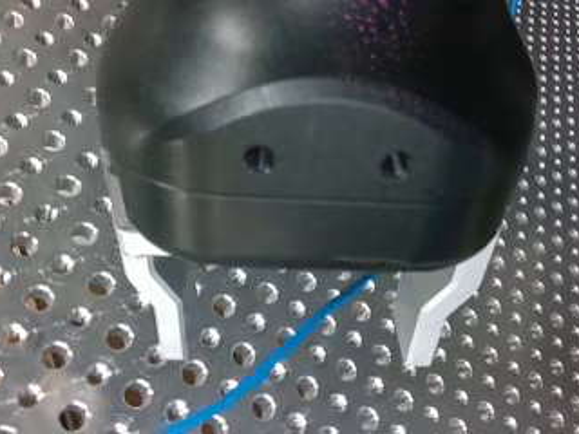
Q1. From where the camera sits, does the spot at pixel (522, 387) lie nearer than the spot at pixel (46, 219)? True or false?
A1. False

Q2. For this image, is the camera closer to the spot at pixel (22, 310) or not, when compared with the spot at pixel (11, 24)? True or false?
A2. True

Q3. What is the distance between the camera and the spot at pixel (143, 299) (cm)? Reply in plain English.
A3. The picture puts the spot at pixel (143, 299) at a depth of 19.6 cm.

